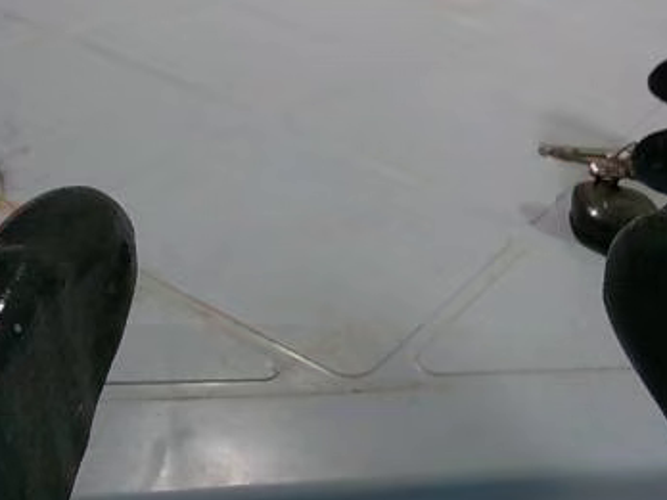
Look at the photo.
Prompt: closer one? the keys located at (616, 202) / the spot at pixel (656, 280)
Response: The spot at pixel (656, 280).

